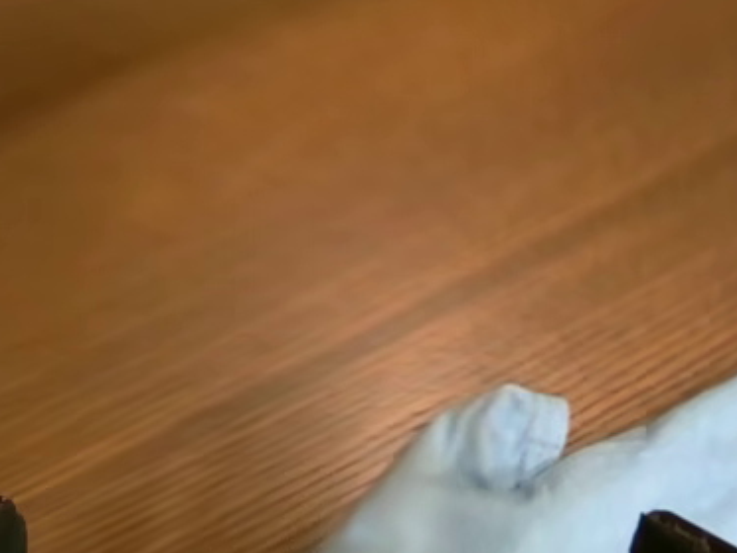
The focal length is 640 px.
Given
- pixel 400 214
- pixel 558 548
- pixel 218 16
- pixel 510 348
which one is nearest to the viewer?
pixel 558 548

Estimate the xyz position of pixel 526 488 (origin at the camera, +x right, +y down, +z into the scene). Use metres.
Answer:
(0.057, 0.078, 0.234)

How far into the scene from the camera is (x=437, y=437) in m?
0.240

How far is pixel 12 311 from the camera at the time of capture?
0.253 metres

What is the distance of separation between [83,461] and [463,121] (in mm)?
214

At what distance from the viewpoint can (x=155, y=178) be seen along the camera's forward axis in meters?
0.279

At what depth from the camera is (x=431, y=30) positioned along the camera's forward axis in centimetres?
31.7

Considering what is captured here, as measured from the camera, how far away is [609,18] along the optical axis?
12.76 inches

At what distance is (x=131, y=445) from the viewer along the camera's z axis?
9.20 inches

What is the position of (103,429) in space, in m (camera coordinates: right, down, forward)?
(-0.101, 0.058, 0.236)

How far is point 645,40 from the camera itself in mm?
319

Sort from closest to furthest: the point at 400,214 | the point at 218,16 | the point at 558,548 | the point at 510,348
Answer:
1. the point at 558,548
2. the point at 510,348
3. the point at 400,214
4. the point at 218,16

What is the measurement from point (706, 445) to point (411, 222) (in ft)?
0.466

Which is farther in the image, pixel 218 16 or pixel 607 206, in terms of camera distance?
pixel 218 16

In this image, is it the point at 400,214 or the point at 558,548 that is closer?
the point at 558,548

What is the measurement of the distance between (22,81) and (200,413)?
0.604ft

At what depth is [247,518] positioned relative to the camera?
8.88 inches

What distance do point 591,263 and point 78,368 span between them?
0.212 meters

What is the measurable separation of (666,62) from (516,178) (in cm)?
10.0

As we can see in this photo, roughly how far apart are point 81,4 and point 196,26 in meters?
0.060

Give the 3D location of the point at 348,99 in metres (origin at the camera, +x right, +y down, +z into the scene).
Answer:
(-0.009, -0.081, 0.299)

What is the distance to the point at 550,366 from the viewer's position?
253mm
